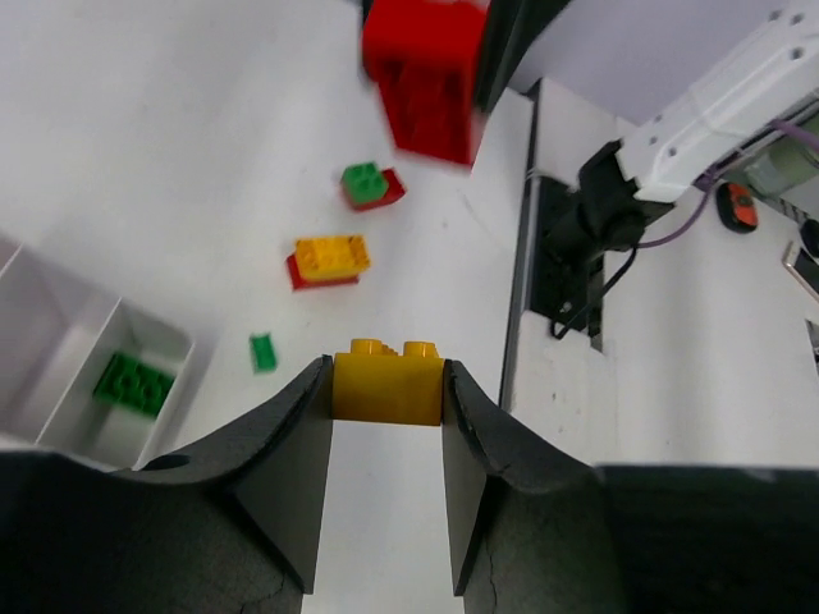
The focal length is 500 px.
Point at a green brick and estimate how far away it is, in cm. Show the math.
Position in the image: (365, 184)
Edge pixels: (357, 165), (373, 200)
Apparent size = √((373 − 357)² + (200 − 165)²) = 38 px
Physical size ≈ 3.6 cm
Depth = focal length × physical size / apparent size = 500 × 3.6 / 38 = 47.4 cm
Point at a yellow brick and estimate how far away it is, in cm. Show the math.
Position in the image: (325, 259)
Edge pixels: (296, 261), (367, 255)
Apparent size = √((367 − 296)² + (261 − 255)²) = 71 px
Physical size ≈ 6.2 cm
Depth = focal length × physical size / apparent size = 500 × 6.2 / 71 = 43.7 cm
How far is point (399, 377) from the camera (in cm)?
13.9
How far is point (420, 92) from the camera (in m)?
0.15
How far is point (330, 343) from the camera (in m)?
0.44
